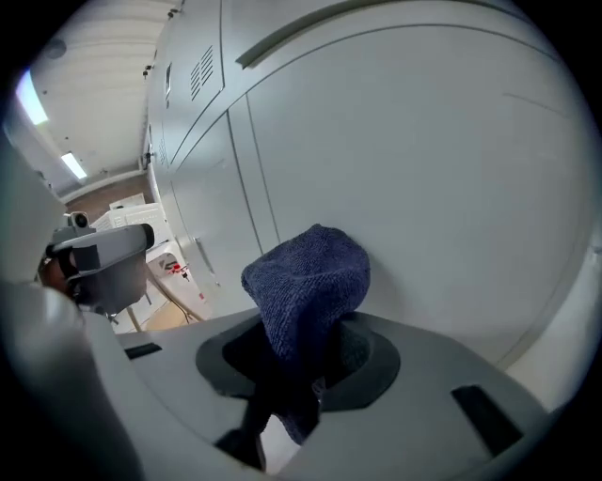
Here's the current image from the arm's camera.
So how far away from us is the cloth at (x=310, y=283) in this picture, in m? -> Around 0.067 m
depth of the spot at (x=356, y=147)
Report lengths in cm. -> Around 7.0 cm
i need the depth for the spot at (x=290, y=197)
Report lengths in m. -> Around 0.107 m
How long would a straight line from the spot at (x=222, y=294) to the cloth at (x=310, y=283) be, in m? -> Around 0.376 m
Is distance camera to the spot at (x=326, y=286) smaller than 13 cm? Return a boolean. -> True
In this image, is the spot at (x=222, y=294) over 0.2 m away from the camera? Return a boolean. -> True
